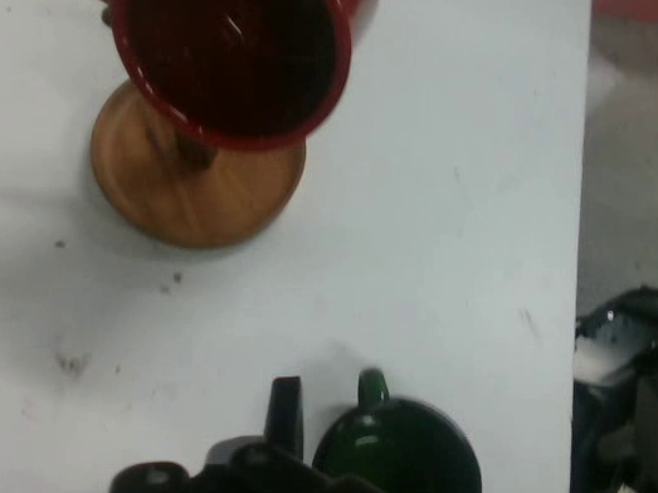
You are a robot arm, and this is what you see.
> what's the real distance the red mug near (x=233, y=40) to the spot at (x=118, y=152)
(Unit: millimetres) Leave out the unit.
193
> What's the range from the camera to the green mug near (x=401, y=452) (millimetres)? Leave out the unit.
474
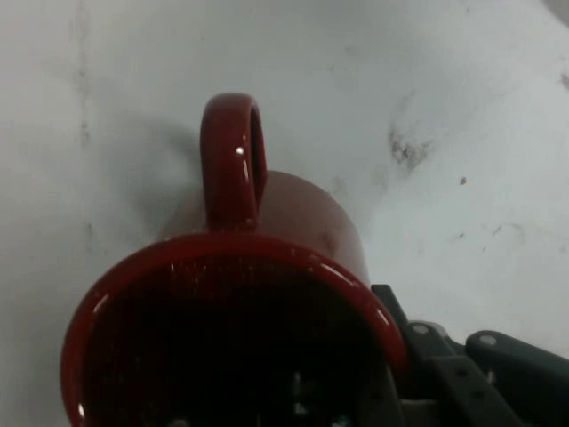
> what's the real distance the spot at (x=474, y=136) to the spot at (x=514, y=132)
(Unit: millimetres) Leave out the unit.
17
> What's the range from the camera to the spot at (x=160, y=114) (millimetres)? Leave out the unit.
243
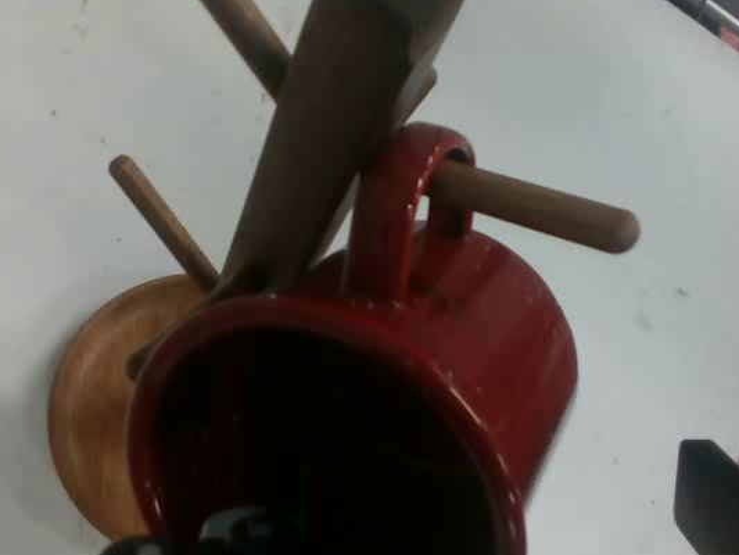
> what's the real distance the spot at (x=607, y=434) to the spot at (x=307, y=257)
(Unit: millimetres) Leave out the unit.
334
> What's the range from the camera to the spot at (x=567, y=151) (millimetres)? Leave out the unit.
583
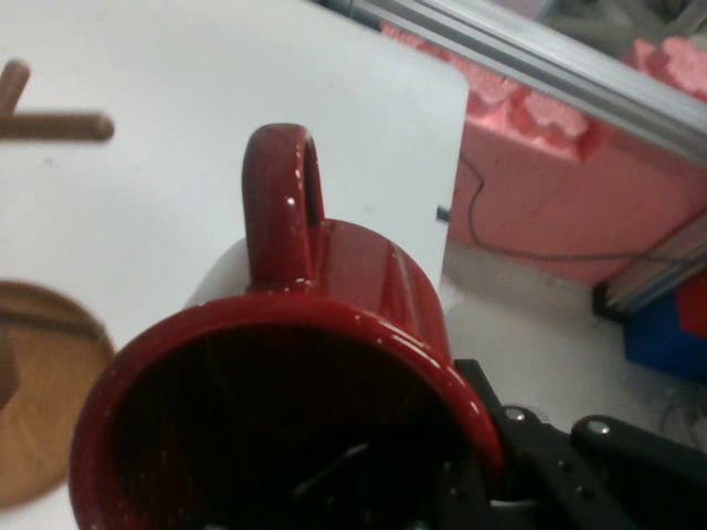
> what's the real distance the peg near (x=55, y=126) to the spot at (x=580, y=165)
(Unit: millimetres) Leave out the unit.
1053
> What's the range from the camera to the spot at (x=646, y=237) (millimetres)? Leave out the unit.
1256
